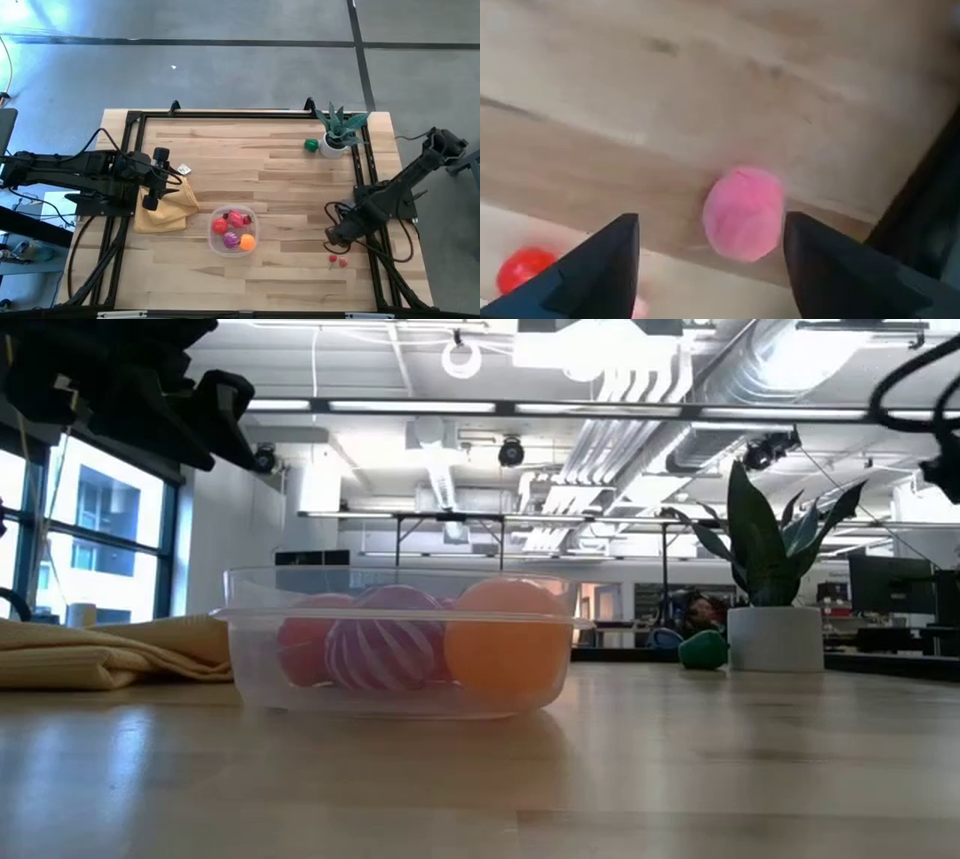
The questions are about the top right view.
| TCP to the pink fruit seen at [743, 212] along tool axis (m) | 0.042 |
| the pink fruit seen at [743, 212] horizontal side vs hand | right |
